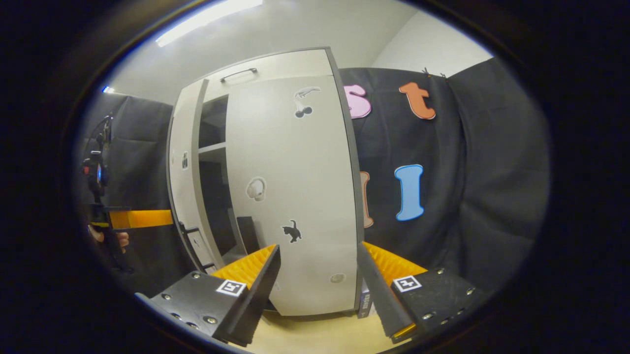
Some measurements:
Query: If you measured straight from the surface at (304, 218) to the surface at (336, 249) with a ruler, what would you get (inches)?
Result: about 4.3 in
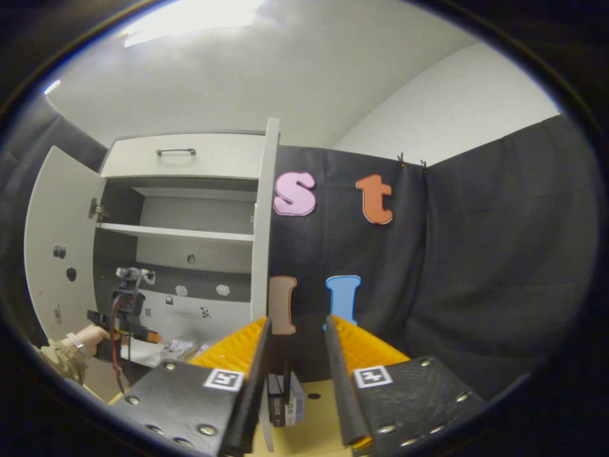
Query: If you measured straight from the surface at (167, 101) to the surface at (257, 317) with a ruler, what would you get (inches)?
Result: about 87.3 in
